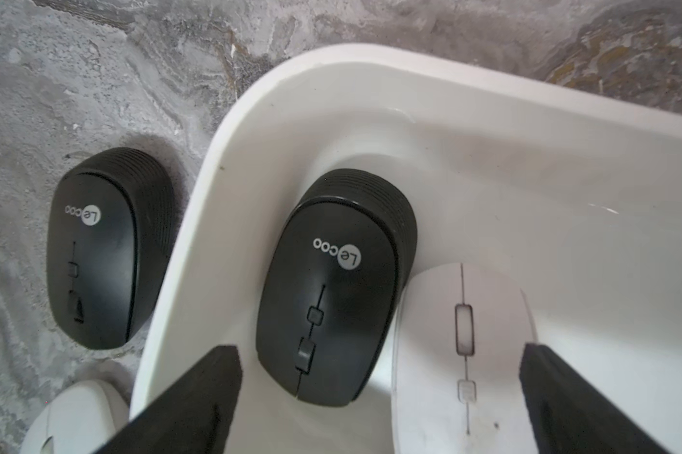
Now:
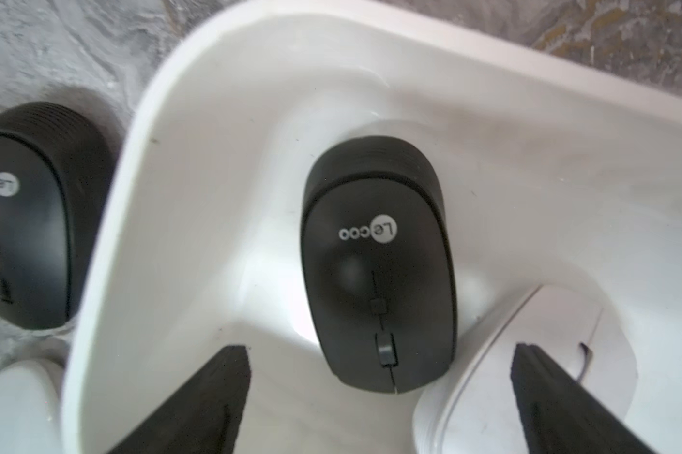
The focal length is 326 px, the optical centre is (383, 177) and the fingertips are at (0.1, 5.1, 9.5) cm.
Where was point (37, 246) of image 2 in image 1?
[110, 269]
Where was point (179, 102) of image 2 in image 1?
[243, 137]
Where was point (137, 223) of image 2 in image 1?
[203, 238]
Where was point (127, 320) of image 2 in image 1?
[188, 327]
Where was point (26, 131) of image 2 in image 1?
[110, 170]
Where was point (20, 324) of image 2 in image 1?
[86, 344]
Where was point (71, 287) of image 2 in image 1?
[133, 308]
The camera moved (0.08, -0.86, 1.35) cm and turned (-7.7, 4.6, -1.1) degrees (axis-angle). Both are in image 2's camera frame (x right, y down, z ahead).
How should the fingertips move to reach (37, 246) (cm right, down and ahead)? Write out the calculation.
In image 1: (110, 269)
Lens distortion: small
Without the rotation = (110, 269) rotated by (7.7, -4.6, 1.1) degrees = (70, 222)
Disparity in x = 70 - 37 = 33 px
Pixels from centre = 70 - 383 = -313 px
Depth = (focal length * move right - pixels from centre * move ahead) / disparity = (326 * 0.08 - (-313) * 1.35) / 33 = (26.08 - (-422.55)) / 33 = 448.63 / 33 = 13.6 cm
Right of the camera ~ -14.5 cm
Down from the camera ~ 2.7 cm
Offset = (right, down, depth) - fingertips = (-14.5, 2.7, 13.6) - (0.1, 5.1, 9.5) = (-14.6, -2.4, 4.1) cm
Between the fingers? no
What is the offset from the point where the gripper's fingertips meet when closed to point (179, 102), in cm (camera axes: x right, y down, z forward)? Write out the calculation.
In image 1: (243, 137)
Lens distortion: small
Without the rotation = (243, 137) rotated by (7.7, -4.6, 1.1) degrees = (208, 86)
Disparity in x = 208 - 179 = 29 px
Pixels from centre = 208 - 383 = -175 px
Depth = (focal length * move right - pixels from centre * move ahead) / disparity = (326 * 0.08 - (-175) * 1.35) / 29 = (26.08 - (-236.25)) / 29 = 262.33 / 29 = 9.0 cm
Right of the camera ~ -5.6 cm
Down from the camera ~ -1.9 cm
Offset = (right, down, depth) - fingertips = (-5.6, -1.9, 9.0) - (0.1, 5.1, 9.5) = (-5.7, -7.0, -0.5) cm
Between the fingers? no
